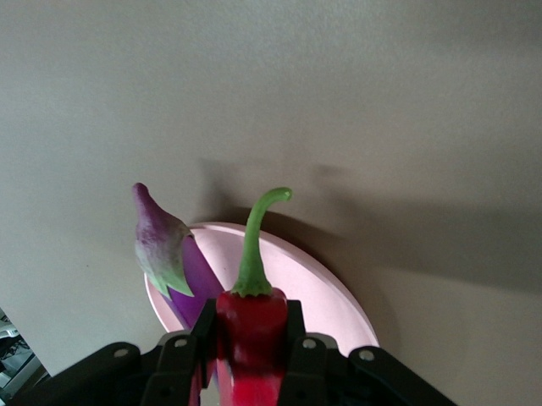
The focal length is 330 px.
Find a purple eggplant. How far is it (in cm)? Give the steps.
Location: (172, 261)
Opposite edges: (142, 269), (193, 236)
Apparent size = √((193 − 142)² + (269 − 236)²) = 61 px
True size ≈ 3.5 cm
Distance = focal length × true size ÷ apparent size = 330 × 3.5 ÷ 61 = 18.9 cm
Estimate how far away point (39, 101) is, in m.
0.260
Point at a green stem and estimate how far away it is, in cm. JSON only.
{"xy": [252, 283], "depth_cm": 14.7}
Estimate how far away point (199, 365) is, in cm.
11.9
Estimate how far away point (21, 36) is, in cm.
23.3
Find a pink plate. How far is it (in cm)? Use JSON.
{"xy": [332, 312], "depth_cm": 22.4}
